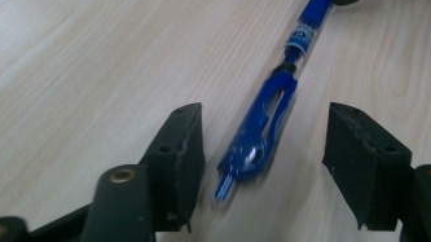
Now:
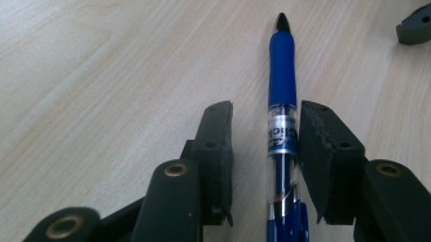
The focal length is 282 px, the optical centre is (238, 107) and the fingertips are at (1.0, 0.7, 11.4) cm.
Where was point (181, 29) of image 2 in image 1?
[145, 3]
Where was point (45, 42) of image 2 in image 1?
[6, 17]
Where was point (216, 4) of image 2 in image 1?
out of view
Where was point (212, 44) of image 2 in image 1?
[176, 17]
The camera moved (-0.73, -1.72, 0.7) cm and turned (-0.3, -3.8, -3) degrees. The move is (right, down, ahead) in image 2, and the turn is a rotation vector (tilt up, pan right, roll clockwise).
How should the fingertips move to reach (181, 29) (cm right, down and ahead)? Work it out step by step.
In image 1: (145, 3)
Lens distortion: small
Corrected for the turn = (145, 3) rotated by (0.3, 3.8, 3) degrees = (171, -1)
Disparity in y = -1 - 29 = -30 px
Pixels from centre = -1 - 107 = -108 px
Depth = (focal length × move down - pixels from centre × move ahead) / disparity = (282 × (-1.72) - (-108) × 0.7) / (-30) = (-485.04 - (-75.6)) / (-30) = -409.44 / (-30) = 13.6 cm
Right of the camera = (x - centre x) × depth / focal length = (181 - 238) × 13.6 / 282 = -2.7 cm
Down from the camera = (y - centre y) × depth / focal length = (29 - 107) × 13.6 / 282 = -3.8 cm
From the fingertips = (right, down, depth) - fingertips = (-2.7, -3.8, 13.6) - (1.0, 0.7, 11.4) = (-3.7, -4.5, 2.2) cm
Is that point where the fingertips would close? no
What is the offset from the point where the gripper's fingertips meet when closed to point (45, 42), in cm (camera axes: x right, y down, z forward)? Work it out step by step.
In image 1: (6, 17)
Lens distortion: small
Corrected for the turn = (6, 17) rotated by (0.3, 3.8, 3) degrees = (40, 9)
Disparity in y = 9 - 42 = -33 px
Pixels from centre = 9 - 107 = -98 px
Depth = (focal length × move down - pixels from centre × move ahead) / disparity = (282 × (-1.72) - (-98) × 0.7) / (-33) = (-485.04 - (-68.6)) / (-33) = -416.44 / (-33) = 12.6 cm
Right of the camera = (x - centre x) × depth / focal length = (45 - 238) × 12.6 / 282 = -8.6 cm
Down from the camera = (y - centre y) × depth / focal length = (42 - 107) × 12.6 / 282 = -2.9 cm
From the fingertips = (right, down, depth) - fingertips = (-8.6, -2.9, 12.6) - (1.0, 0.7, 11.4) = (-9.6, -3.6, 1.2) cm
Is that point where the fingertips would close? no
